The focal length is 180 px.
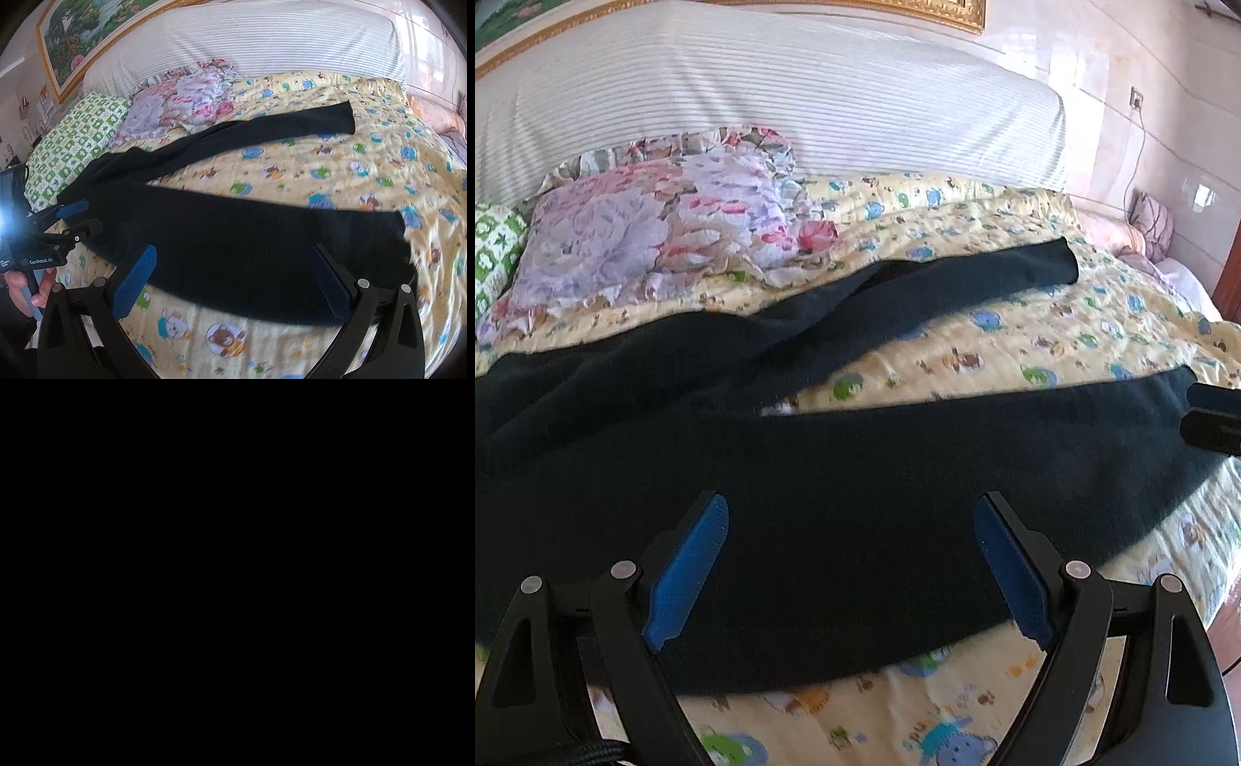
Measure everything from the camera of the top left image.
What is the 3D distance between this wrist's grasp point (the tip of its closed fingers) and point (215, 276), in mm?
35

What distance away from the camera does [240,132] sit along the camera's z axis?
0.904ft

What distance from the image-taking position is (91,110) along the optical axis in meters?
0.48

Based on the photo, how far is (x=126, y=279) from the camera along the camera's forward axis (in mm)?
65

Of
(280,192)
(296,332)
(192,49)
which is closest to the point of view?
(296,332)

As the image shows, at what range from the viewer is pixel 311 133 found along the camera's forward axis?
0.849ft

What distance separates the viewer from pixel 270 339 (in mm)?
95

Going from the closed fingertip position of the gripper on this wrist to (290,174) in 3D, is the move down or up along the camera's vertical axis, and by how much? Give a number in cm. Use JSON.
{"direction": "up", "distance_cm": 5.8}

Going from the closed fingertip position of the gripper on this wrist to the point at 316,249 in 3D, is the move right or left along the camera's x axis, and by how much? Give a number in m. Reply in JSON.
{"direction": "right", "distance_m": 0.048}

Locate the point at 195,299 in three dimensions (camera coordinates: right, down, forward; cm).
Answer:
(-2.9, 8.6, 12.6)

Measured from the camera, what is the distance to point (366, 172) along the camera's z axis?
0.18 meters

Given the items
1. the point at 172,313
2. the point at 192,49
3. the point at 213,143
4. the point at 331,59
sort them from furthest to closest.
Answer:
the point at 192,49 > the point at 331,59 > the point at 213,143 > the point at 172,313

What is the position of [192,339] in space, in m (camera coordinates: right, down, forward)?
(-0.031, 0.115, 0.104)

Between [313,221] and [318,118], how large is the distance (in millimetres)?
198

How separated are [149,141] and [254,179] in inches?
11.90

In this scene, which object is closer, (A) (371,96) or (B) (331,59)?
(A) (371,96)

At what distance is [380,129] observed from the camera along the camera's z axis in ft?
0.76

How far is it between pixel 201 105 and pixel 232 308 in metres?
0.45

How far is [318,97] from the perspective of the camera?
1.163 feet

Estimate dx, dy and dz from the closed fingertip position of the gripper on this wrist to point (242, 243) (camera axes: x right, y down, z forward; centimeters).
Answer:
(0.8, 0.7, 2.0)

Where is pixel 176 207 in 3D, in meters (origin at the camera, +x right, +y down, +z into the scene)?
(-0.061, 0.017, 0.194)

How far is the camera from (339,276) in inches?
2.63

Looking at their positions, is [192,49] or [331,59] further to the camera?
[192,49]

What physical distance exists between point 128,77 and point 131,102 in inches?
8.27

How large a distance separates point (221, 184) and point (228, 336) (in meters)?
0.17

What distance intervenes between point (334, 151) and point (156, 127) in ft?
1.35

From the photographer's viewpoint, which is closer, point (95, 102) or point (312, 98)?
point (312, 98)
